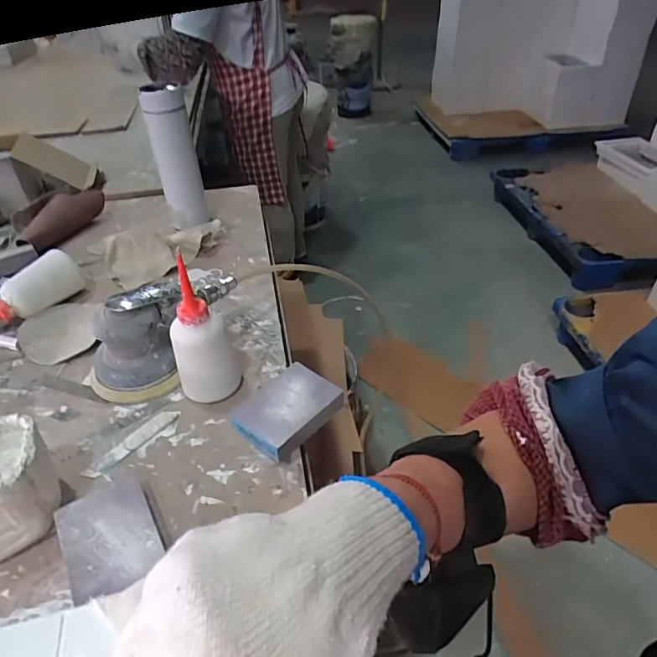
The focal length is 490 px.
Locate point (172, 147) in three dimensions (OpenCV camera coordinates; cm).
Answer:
(-23.5, -27.3, 73.8)

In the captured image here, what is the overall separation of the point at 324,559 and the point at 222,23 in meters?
1.643

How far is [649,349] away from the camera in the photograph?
0.246m

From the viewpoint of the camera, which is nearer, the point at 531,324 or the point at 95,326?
the point at 95,326

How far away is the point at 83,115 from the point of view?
1.288m

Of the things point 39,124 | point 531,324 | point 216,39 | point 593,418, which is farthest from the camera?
point 531,324

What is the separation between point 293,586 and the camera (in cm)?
16.7

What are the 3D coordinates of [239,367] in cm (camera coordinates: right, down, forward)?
(-10.1, 4.4, 55.5)

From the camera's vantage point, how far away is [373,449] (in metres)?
1.415

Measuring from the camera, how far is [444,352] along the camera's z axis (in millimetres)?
1797

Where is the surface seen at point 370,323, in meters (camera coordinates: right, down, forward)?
(0.157, -0.020, 1.817)

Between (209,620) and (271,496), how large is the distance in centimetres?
30.0

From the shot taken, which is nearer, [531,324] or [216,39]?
[216,39]

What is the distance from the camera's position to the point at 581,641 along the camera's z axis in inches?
39.24

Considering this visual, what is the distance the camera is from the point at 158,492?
453 mm

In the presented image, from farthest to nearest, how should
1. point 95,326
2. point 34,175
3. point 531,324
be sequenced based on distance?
point 531,324, point 34,175, point 95,326

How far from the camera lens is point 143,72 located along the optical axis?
1583 mm

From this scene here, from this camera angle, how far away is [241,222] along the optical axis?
0.876 m

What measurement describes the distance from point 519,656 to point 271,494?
87.0 cm

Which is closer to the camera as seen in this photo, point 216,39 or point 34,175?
point 34,175

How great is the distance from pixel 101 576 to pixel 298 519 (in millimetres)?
259

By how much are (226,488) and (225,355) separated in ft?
0.463

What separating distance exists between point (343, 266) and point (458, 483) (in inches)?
75.47
